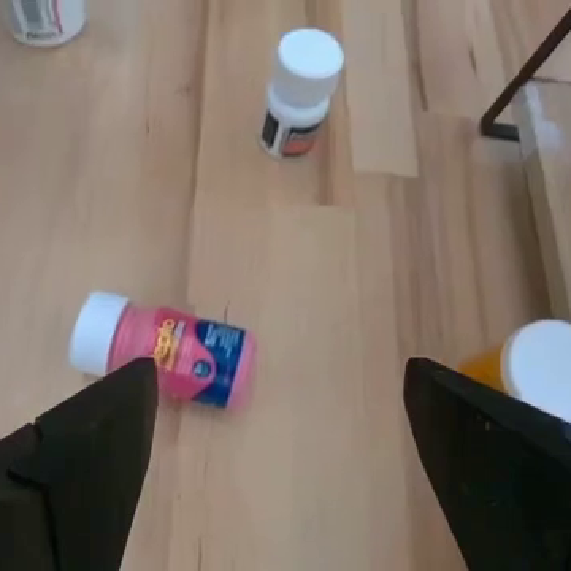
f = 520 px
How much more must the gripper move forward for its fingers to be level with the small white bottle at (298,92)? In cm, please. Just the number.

17.7

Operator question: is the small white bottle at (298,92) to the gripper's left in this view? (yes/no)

No.

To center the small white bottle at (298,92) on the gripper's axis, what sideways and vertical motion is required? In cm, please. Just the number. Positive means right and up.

[1.9, 5.7]

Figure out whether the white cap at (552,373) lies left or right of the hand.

right

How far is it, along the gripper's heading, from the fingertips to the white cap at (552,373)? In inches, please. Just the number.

3.2

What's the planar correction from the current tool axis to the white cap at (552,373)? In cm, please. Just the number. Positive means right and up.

[11.4, -4.7]

